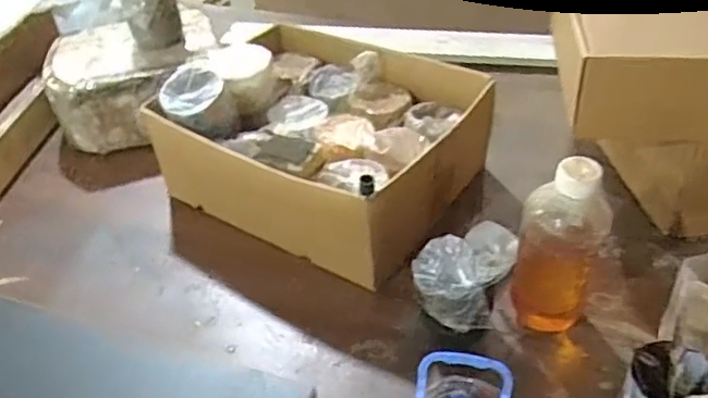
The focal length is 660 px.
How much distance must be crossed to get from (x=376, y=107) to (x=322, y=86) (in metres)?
0.077

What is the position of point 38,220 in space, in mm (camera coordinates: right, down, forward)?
(-373, 25, 779)

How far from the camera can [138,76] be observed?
0.817 meters

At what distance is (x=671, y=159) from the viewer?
0.663m

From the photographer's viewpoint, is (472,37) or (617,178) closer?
(617,178)

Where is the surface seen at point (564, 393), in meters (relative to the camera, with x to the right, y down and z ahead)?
(0.178, 0.164, 0.555)

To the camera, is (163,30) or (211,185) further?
(163,30)

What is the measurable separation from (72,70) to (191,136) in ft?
0.856

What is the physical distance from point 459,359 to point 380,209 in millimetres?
164

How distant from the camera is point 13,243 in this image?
75.7 centimetres

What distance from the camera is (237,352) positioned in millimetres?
614

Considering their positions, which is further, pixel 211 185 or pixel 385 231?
pixel 211 185

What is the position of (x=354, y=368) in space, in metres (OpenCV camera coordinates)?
(0.000, 0.152, 0.592)

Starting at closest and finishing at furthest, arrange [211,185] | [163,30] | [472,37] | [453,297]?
[453,297], [211,185], [163,30], [472,37]

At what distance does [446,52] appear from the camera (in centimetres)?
96.9

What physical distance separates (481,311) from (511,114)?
0.430m

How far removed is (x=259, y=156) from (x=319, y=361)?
0.679ft

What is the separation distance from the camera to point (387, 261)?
2.132ft

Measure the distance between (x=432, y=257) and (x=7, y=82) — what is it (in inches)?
24.82

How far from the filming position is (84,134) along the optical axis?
0.819m

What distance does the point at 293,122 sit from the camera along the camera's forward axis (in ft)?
2.432

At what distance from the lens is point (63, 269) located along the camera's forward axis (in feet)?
2.358

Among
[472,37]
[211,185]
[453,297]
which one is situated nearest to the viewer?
[453,297]
